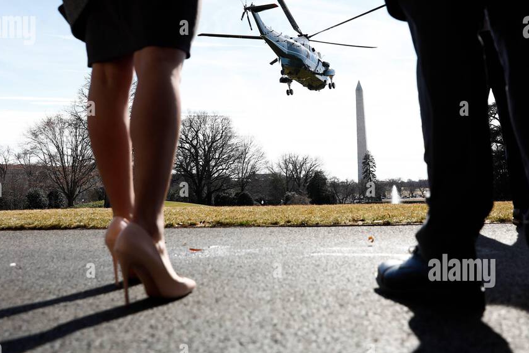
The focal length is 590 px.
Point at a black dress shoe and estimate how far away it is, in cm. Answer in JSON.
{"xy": [421, 281], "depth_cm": 128.2}
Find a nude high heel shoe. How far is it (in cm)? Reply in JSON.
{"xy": [149, 264], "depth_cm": 129.2}
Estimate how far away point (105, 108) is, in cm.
159.2
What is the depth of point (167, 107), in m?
1.417
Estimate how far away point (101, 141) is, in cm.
158.3
